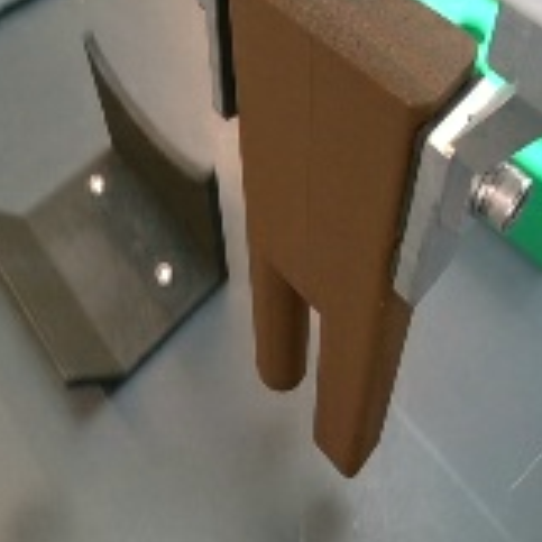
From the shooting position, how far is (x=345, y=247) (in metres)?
0.146

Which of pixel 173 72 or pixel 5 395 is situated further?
pixel 173 72

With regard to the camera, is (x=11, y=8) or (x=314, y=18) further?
(x=11, y=8)

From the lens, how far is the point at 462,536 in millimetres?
262

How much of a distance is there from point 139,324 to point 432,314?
17.6cm

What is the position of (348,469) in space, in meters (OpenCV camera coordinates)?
(0.032, 0.062, 0.217)

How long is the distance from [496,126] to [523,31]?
0.013 m

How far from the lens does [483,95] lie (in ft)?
0.327

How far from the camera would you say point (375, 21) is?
11.5cm

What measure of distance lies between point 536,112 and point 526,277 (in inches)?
10.53

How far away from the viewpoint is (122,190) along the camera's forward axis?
357 mm

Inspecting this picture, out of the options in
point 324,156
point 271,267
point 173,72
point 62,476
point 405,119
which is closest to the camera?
point 405,119

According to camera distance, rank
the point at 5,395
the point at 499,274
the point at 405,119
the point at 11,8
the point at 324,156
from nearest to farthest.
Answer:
1. the point at 405,119
2. the point at 324,156
3. the point at 5,395
4. the point at 499,274
5. the point at 11,8

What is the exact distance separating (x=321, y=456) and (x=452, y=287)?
0.118 meters

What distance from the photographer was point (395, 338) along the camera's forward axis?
169 mm

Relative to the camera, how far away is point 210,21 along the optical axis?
146mm

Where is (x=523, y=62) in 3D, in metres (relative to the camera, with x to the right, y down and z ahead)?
(0.043, -0.027, 0.088)

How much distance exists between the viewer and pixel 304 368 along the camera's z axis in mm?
239

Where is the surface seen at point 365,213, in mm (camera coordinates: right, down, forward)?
(24, -11, 131)

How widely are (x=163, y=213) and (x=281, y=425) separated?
0.433 feet

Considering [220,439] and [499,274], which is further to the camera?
[499,274]

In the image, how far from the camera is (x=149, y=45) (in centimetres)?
43.5

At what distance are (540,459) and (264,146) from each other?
8.68 inches
